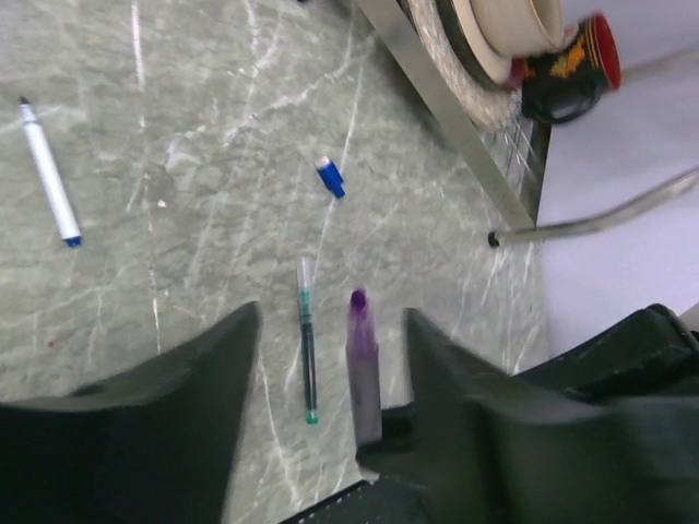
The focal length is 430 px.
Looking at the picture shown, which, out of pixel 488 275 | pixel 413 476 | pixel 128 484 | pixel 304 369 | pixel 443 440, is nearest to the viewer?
pixel 128 484

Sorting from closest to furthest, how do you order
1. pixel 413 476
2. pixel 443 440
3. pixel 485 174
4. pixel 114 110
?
pixel 443 440, pixel 413 476, pixel 114 110, pixel 485 174

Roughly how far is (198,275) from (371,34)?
12.30 inches

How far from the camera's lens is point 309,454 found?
364 mm

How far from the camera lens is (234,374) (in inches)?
4.66

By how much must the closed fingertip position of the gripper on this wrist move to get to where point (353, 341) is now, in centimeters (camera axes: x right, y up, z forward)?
(0.8, -0.7, -1.0)

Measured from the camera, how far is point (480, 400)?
7.1 cm

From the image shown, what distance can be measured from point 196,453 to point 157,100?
274 mm

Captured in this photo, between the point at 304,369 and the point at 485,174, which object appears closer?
the point at 304,369

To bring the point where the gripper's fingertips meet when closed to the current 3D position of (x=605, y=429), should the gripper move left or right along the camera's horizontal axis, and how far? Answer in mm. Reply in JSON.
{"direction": "right", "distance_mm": 29}

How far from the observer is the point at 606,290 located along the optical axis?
66.6 cm

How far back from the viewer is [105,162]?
10.63 inches

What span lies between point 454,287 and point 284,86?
30.0cm

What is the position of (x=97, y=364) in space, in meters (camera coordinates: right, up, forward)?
(-0.155, -0.061, 0.262)

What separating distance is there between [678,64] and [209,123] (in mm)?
605

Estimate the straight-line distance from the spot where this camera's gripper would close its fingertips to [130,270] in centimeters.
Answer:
18.7

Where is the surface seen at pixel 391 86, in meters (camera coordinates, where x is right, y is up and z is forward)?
(0.047, 0.192, 0.460)

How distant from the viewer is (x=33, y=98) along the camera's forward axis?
9.70 inches

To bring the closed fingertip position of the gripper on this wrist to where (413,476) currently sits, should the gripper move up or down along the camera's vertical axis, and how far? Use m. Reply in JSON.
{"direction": "down", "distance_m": 0.064}

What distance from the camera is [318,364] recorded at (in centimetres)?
37.5

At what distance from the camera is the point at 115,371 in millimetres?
268

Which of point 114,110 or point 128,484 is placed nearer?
point 128,484

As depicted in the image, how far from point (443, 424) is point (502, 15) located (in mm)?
497

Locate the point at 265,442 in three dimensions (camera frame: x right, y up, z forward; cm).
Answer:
(-6.5, -14.1, 33.6)

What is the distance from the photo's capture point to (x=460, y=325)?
20.57 inches

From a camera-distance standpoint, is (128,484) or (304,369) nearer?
(128,484)
